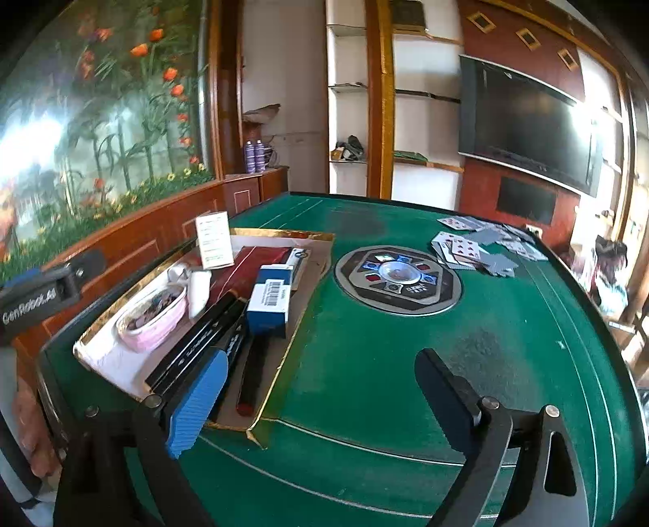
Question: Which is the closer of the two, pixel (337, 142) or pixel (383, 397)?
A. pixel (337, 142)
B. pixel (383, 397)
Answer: B.

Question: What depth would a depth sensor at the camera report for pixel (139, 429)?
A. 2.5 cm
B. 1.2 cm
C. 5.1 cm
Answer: C.

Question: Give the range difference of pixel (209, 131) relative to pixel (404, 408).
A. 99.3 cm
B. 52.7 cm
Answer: A.

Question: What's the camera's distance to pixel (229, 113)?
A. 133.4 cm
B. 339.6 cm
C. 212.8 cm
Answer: A.

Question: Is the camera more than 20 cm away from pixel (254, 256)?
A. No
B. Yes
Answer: B.

